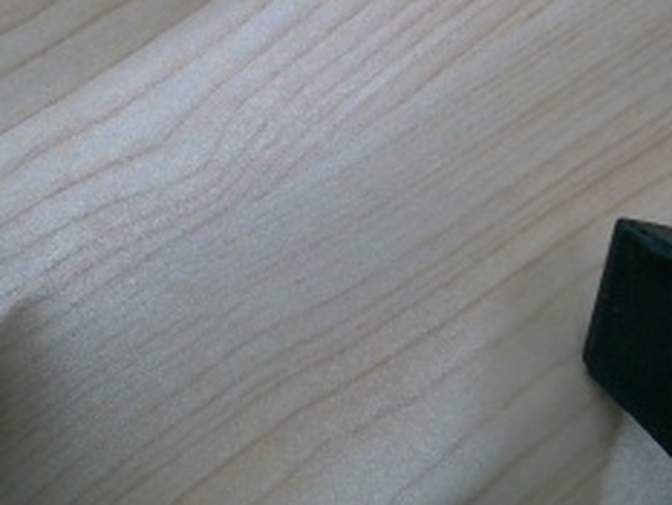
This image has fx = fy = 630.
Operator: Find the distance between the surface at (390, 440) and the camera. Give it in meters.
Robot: Somewhere near 0.093 m.
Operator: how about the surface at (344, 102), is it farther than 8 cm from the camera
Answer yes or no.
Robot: Yes
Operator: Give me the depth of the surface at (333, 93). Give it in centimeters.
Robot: It's 11.6 cm away.
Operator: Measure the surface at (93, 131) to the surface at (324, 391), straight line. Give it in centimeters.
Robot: Best guess: 6.0 cm.
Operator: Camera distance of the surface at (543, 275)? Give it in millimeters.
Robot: 107 mm or so.
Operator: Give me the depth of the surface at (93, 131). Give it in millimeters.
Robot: It's roughly 106 mm from the lens.
